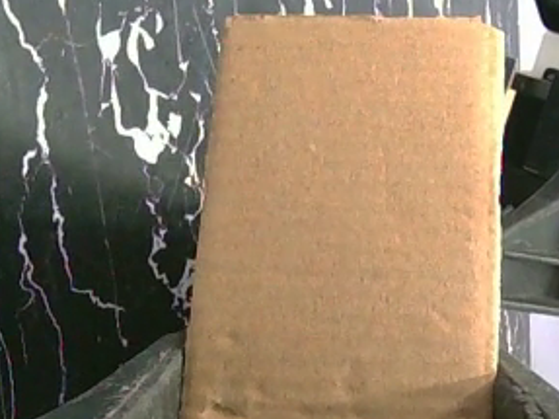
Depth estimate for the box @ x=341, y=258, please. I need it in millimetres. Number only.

129

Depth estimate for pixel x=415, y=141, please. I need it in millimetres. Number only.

134

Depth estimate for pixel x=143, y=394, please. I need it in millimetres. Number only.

111

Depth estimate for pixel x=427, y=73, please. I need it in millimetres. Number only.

138

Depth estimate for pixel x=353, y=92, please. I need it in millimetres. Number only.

138

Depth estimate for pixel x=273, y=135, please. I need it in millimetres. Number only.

137

